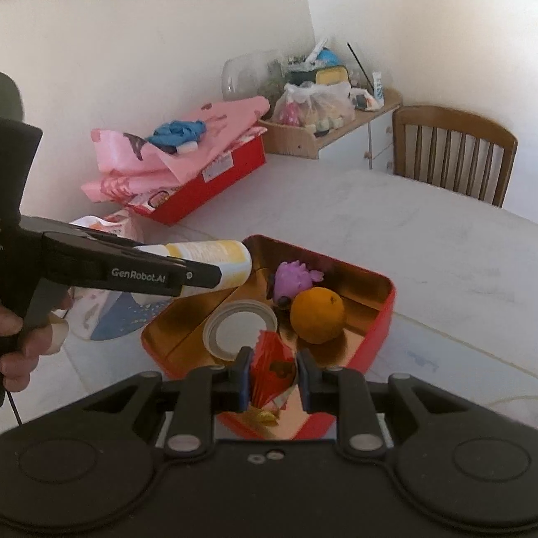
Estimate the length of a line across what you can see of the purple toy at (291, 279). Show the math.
True span ≈ 4.9 cm
Edge pixels: (270, 298), (306, 268)
Span in pixels = √((306 - 270)² + (298 - 268)²) = 47 px
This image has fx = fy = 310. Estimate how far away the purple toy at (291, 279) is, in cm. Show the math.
Depth = focal length · true span / span in pixels = 310 · 4.9 / 47 = 32.3 cm
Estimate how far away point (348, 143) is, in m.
0.736
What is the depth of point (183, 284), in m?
0.164
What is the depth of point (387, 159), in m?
0.976
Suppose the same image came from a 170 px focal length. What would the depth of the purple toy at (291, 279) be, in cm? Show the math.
Depth = focal length · true span / span in pixels = 170 · 4.9 / 47 = 17.7 cm
